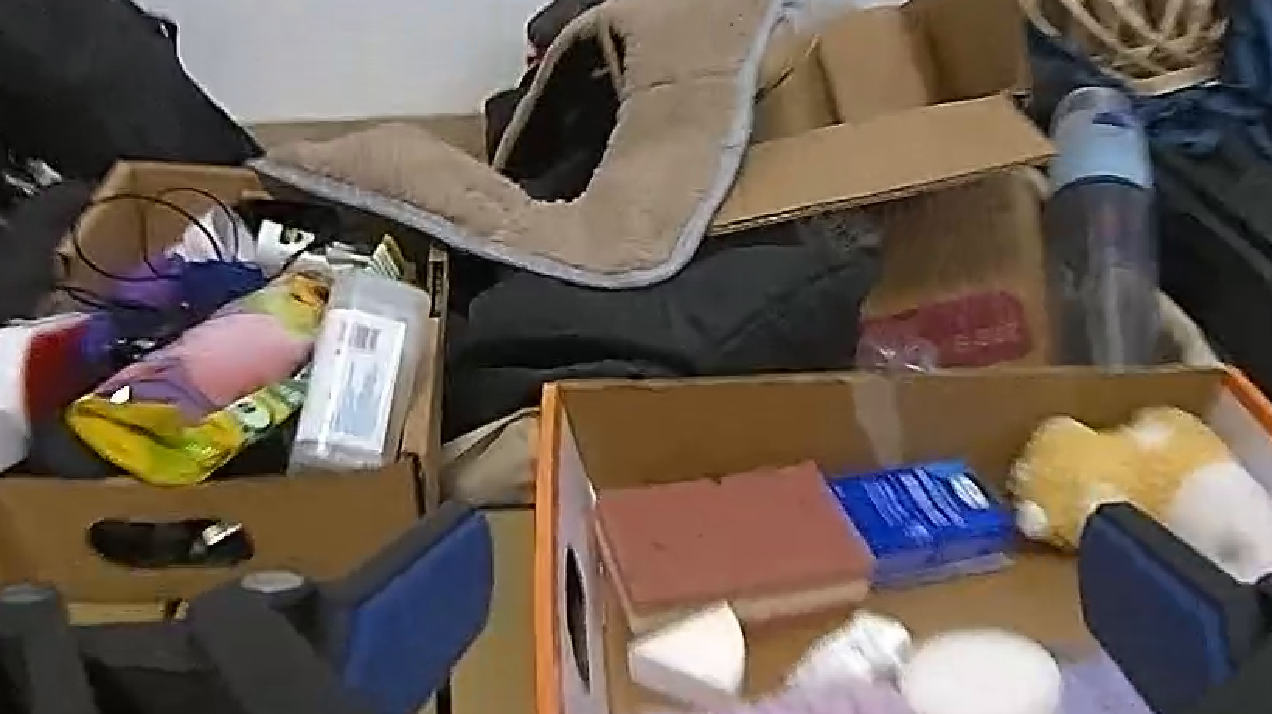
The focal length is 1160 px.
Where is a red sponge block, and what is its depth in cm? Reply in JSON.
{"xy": [733, 539], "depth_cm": 45.8}
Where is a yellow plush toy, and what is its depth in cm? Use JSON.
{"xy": [1129, 461], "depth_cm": 49.6}
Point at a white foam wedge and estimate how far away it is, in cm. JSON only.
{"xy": [690, 655], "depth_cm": 40.5}
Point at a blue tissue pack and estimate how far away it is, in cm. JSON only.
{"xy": [920, 508], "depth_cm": 49.3}
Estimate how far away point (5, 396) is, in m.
0.404
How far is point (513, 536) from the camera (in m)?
0.493
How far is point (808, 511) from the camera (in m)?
0.477
